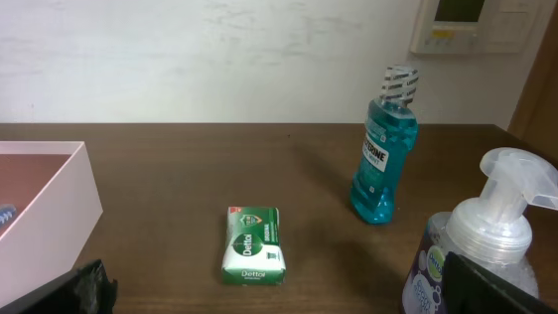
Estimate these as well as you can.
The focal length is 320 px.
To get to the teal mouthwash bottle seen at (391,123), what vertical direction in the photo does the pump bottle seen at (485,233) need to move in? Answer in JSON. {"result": "up"}
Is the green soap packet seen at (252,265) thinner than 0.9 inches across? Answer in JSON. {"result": false}
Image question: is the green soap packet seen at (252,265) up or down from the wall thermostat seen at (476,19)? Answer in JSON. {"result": "down"}
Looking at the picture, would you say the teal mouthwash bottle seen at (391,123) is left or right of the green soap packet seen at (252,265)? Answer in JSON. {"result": "right"}
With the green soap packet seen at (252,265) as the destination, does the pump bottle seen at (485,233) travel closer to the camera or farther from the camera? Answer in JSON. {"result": "farther"}
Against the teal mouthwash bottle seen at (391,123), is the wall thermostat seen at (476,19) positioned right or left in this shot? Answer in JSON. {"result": "right"}
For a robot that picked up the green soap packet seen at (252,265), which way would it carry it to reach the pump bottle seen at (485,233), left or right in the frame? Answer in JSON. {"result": "right"}
